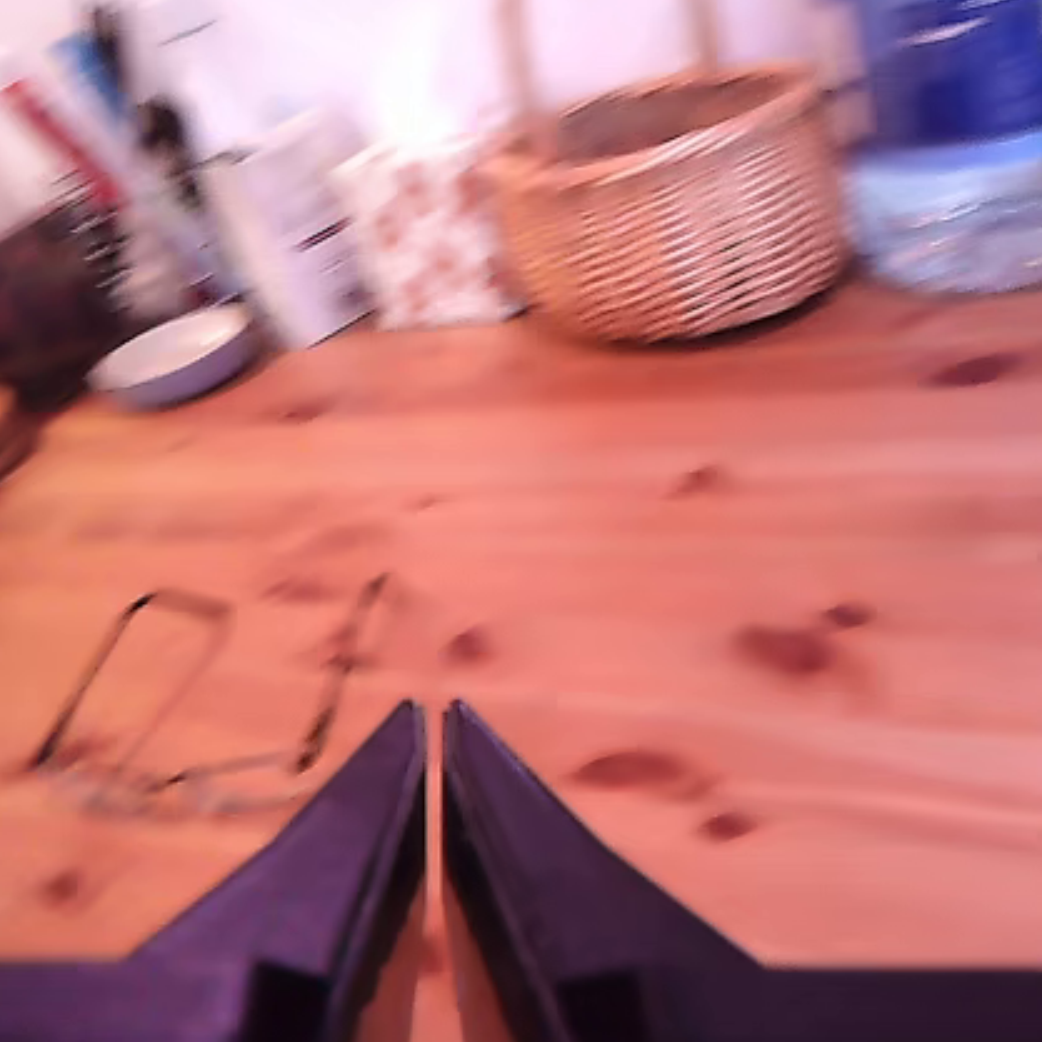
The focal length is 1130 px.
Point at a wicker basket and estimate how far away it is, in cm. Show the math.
Position in the image: (673, 206)
Endpoints: (518, 125), (818, 92)
Size in the image = sqrt((818 - 518)^2 + (125 - 92)^2) = 302 px
Physical size ≈ 16.7 cm
Distance = focal length * physical size / size in the image = 1130 * 16.7 / 302 = 62.5 cm
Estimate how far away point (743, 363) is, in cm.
64.0
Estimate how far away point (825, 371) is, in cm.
60.2
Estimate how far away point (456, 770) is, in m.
0.111
